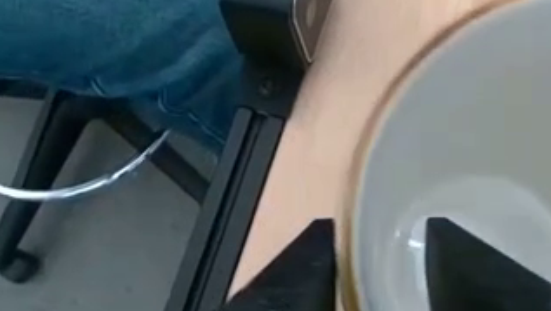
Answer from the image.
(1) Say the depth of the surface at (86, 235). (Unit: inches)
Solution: 37.1 inches
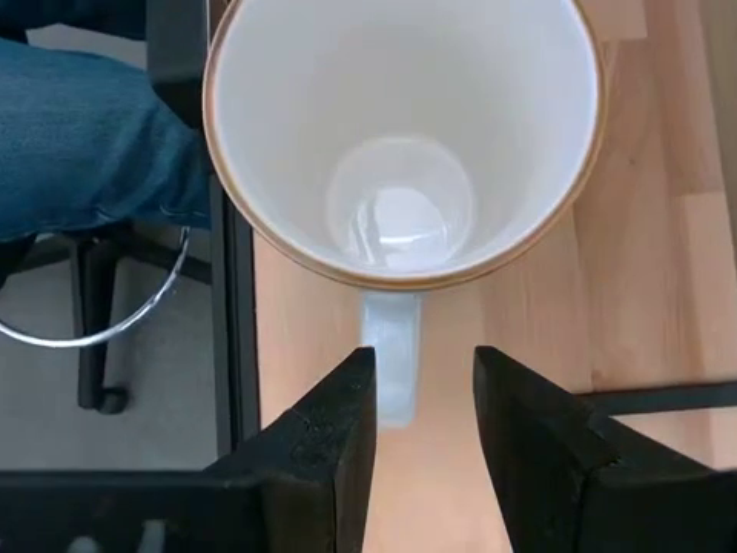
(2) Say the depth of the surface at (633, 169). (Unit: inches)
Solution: 8.5 inches
